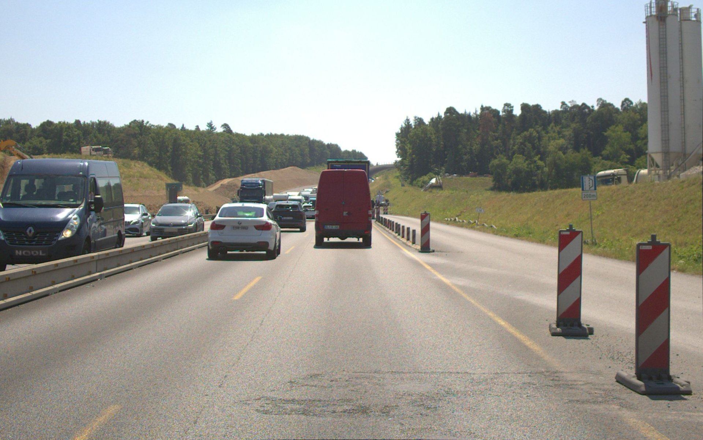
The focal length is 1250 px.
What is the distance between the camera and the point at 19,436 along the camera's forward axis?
26.7 ft

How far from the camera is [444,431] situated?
27.8 ft

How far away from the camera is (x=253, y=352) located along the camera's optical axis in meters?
12.7

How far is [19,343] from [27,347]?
31 centimetres

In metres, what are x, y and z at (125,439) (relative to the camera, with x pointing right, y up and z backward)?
(-1.44, -1.43, -8.09)

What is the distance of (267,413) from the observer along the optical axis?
9.16 meters

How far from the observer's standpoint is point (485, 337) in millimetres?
14315

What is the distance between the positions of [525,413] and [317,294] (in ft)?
37.2

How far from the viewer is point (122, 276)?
2483 centimetres

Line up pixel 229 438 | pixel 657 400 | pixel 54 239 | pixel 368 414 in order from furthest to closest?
pixel 54 239 → pixel 657 400 → pixel 368 414 → pixel 229 438

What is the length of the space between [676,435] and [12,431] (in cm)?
442

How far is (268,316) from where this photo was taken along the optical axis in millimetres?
16635

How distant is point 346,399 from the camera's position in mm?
9843

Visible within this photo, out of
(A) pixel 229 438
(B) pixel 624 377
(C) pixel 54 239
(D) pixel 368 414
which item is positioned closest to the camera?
(A) pixel 229 438

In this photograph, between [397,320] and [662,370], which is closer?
[662,370]

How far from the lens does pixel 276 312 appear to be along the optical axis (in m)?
17.3

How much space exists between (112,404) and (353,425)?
6.78 feet

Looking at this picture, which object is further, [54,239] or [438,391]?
[54,239]

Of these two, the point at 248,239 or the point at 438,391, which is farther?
the point at 248,239

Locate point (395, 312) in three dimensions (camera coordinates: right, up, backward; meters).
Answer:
(0.64, -1.33, -17.44)

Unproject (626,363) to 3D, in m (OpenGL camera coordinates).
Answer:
(2.67, -1.41, -12.07)

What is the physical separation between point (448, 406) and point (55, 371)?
150 inches

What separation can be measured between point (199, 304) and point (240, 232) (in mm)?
13728
